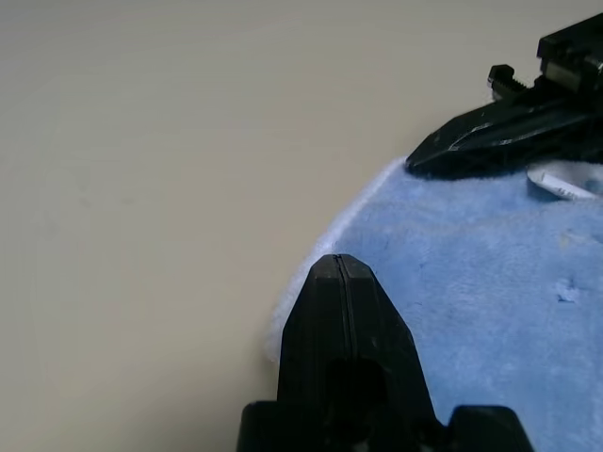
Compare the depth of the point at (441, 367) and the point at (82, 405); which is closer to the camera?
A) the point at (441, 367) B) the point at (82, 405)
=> A
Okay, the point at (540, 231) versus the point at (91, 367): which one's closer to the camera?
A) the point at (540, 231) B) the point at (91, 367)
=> A
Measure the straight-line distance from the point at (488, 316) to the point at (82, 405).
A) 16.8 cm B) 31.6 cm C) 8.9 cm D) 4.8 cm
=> A
